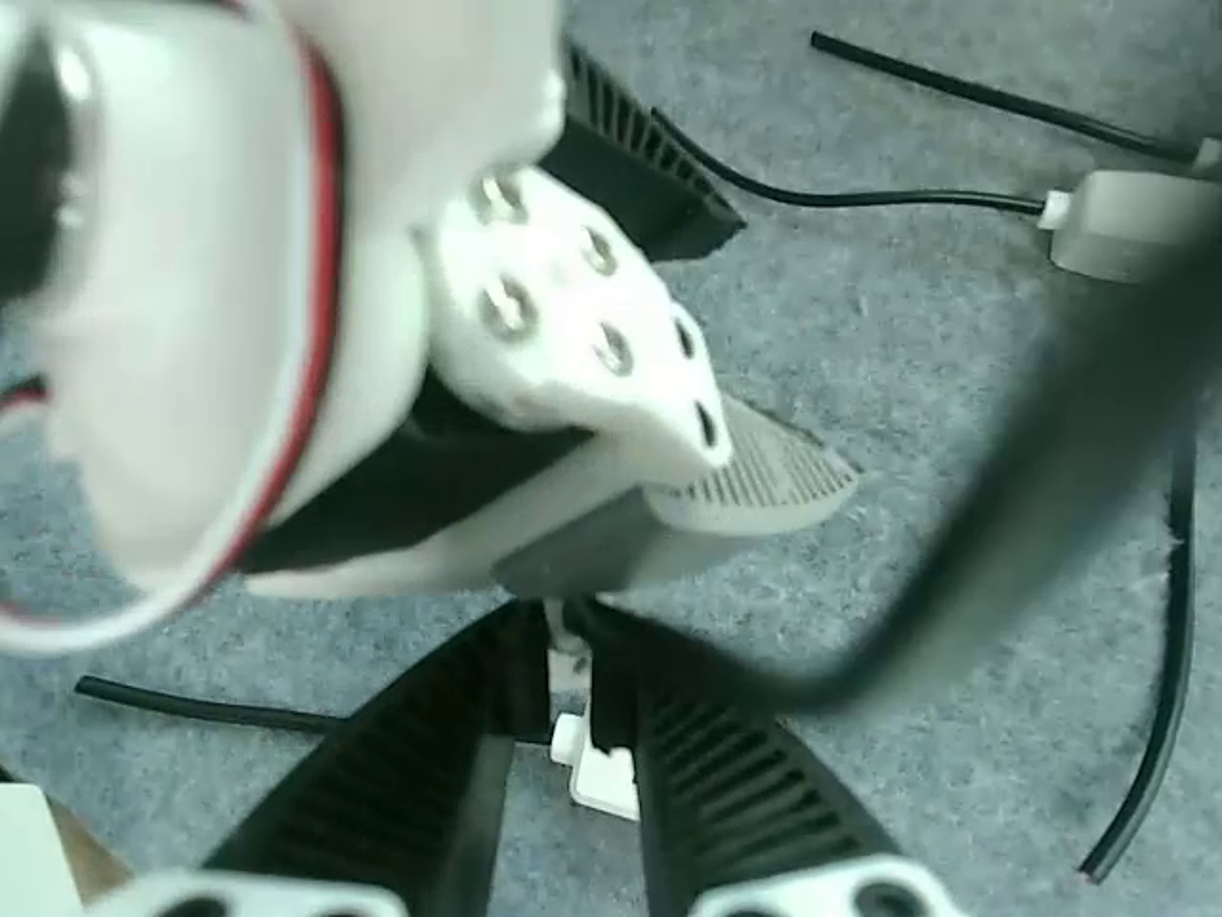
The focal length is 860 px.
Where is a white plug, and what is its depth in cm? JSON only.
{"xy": [1117, 228], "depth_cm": 23.1}
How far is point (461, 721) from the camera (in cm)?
9.9
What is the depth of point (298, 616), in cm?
23.4
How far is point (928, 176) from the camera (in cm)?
27.1
